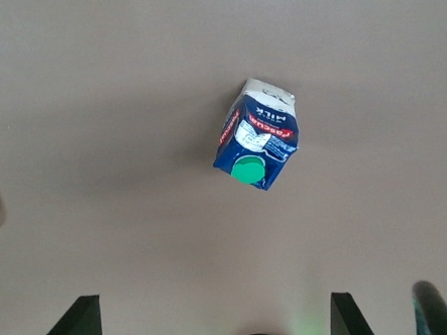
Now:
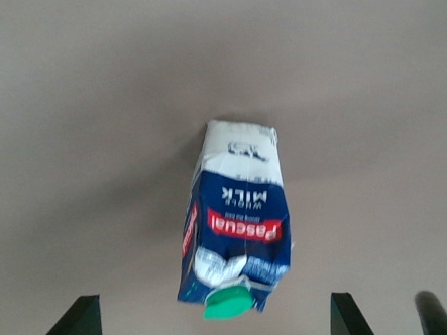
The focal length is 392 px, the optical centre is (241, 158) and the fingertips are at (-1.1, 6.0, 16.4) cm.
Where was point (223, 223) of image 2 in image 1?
[256, 121]
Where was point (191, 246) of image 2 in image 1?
[232, 130]
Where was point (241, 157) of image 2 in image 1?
[271, 97]
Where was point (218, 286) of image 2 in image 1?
[248, 149]
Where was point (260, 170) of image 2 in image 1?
[283, 106]
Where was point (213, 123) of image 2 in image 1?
[251, 79]
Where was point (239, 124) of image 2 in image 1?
[270, 84]
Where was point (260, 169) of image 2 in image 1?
[283, 106]
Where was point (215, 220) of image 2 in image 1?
[251, 118]
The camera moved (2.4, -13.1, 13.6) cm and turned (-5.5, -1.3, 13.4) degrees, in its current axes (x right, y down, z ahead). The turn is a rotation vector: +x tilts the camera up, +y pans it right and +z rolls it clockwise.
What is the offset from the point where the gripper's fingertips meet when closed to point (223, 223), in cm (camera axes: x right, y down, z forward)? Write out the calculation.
Match in image 1: (256, 121)
Lens distortion: small
Without the rotation = (256, 121) rotated by (5.5, 1.3, -13.4) degrees = (252, 79)
Disparity in y = 79 − 223 = -144 px
Pixels from centre = 79 − 158 = -79 px
Depth = (focal length × move down − pixels from centre × move ahead) ÷ disparity = (392 × (-13.1) − (-79) × 13.6) ÷ (-144) = (-5135.2 − (-1074.4)) ÷ (-144) = -4060.8 ÷ (-144) = 28.2 cm
Right of the camera = (x − centre x) × depth ÷ focal length = (223 − 241) × 28.2 ÷ 392 = -1.3 cm
Down from the camera = (y − centre y) × depth ÷ focal length = (223 − 158) × 28.2 ÷ 392 = 4.7 cm
Offset = (right, down, depth) − fingertips = (-1.3, 4.7, 28.2) − (-1.1, 6.0, 16.4) = (-0.2, -1.3, 11.8) cm
Between the fingers? no
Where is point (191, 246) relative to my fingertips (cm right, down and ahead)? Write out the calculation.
Match in image 1: (232, 130)
Lens distortion: small
Without the rotation = (232, 130) rotated by (5.5, 1.3, -13.4) degrees = (230, 94)
Disparity in y = 94 − 246 = -152 px
Pixels from centre = 94 − 158 = -64 px
Depth = (focal length × move down − pixels from centre × move ahead) ÷ disparity = (392 × (-13.1) − (-64) × 13.6) ÷ (-152) = (-5135.2 − (-870.4)) ÷ (-152) = -4264.8 ÷ (-152) = 28.1 cm
Right of the camera = (x − centre x) × depth ÷ focal length = (191 − 241) × 28.1 ÷ 392 = -3.6 cm
Down from the camera = (y − centre y) × depth ÷ focal length = (246 − 158) × 28.1 ÷ 392 = 6.3 cm
Offset = (right, down, depth) − fingertips = (-3.6, 6.3, 28.1) − (-1.1, 6.0, 16.4) = (-2.5, 0.3, 11.7) cm
Between the fingers? no
